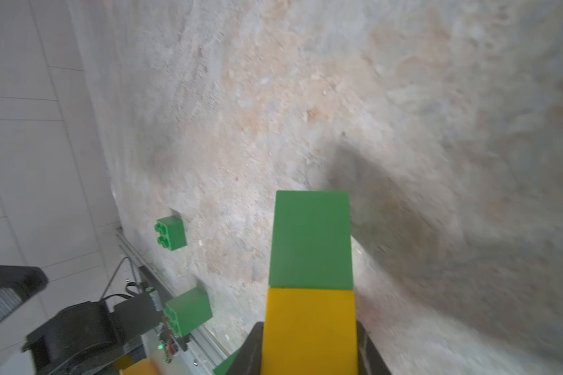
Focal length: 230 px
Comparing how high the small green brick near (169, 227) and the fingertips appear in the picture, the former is higher.
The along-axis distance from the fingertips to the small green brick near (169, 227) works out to 6.5 inches.
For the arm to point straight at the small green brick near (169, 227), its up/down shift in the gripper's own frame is 2.4 inches down.
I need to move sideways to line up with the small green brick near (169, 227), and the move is 6.6 inches to the left.
